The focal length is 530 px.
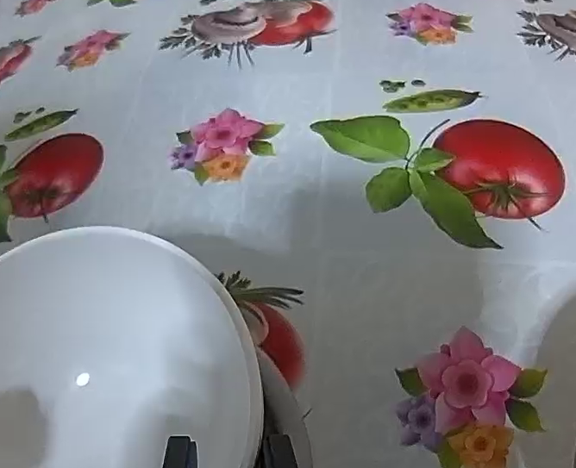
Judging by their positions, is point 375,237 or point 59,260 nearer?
point 59,260

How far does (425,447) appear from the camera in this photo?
0.568ft

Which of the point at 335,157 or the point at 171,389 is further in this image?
the point at 335,157

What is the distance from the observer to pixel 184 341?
5.81 inches

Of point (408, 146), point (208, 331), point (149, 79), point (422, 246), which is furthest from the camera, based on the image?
point (149, 79)

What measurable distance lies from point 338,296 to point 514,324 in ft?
0.24

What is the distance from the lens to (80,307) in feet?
0.49

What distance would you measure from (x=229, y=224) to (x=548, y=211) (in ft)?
0.49

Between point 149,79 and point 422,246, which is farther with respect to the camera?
point 149,79

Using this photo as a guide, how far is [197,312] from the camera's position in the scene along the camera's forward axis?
0.460 ft

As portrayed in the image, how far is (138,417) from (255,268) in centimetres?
9.1

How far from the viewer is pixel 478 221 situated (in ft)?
0.75

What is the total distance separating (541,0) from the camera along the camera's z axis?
1.127 ft

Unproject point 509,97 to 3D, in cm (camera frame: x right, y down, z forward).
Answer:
(12.5, -8.0, 27.6)

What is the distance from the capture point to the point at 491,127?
26.3cm

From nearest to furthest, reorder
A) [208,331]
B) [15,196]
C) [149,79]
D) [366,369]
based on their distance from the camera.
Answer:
1. [208,331]
2. [366,369]
3. [15,196]
4. [149,79]

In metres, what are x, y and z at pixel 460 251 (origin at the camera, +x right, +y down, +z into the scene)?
(0.074, 0.006, 0.220)

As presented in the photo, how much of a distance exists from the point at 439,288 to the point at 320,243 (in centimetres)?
5.5

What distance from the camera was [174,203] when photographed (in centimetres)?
25.9

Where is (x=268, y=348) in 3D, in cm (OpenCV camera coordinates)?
(-0.7, 4.5, 20.5)

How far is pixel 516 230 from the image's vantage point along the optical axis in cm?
22.3

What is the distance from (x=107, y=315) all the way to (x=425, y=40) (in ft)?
0.87

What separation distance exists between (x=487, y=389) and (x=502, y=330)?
26 mm
